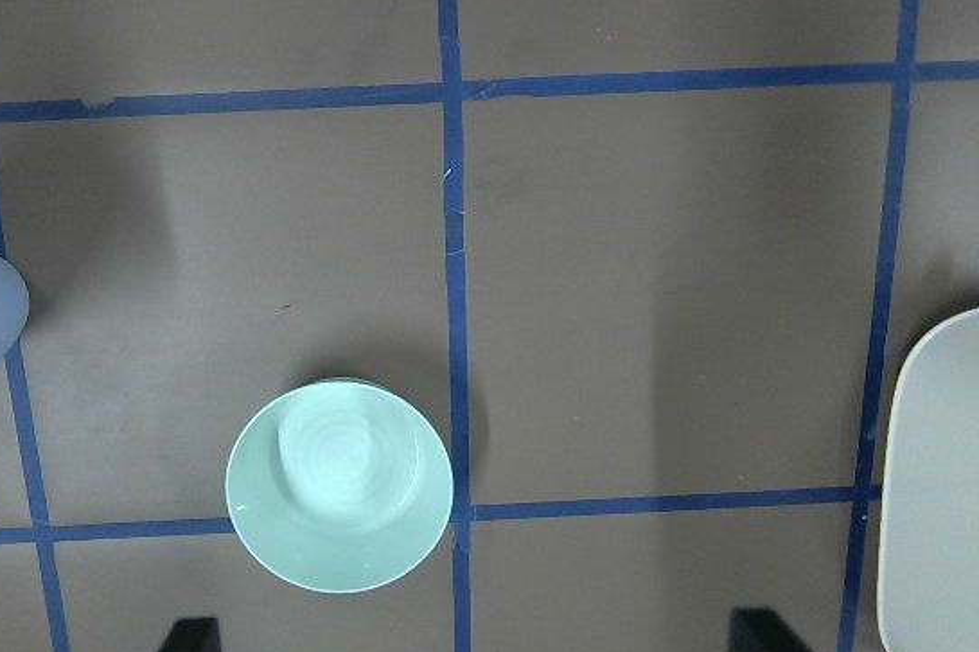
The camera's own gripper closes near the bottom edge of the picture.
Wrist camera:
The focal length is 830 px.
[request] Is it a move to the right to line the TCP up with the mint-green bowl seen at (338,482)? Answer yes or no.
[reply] No
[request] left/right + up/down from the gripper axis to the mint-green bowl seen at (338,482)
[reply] Left: 54 millimeters and down: 61 millimeters
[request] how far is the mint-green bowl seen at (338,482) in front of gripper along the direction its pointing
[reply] Approximately 313 millimeters
